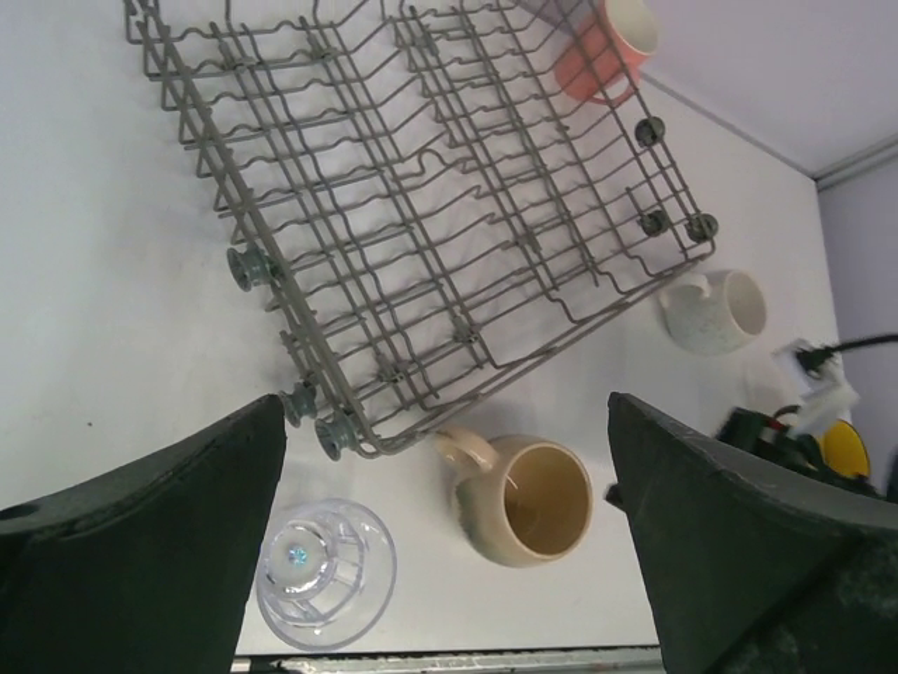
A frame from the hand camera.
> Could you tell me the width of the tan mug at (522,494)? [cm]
11 cm
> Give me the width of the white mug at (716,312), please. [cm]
11 cm
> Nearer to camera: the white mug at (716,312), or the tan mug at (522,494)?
The tan mug
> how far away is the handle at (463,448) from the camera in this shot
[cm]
40 cm
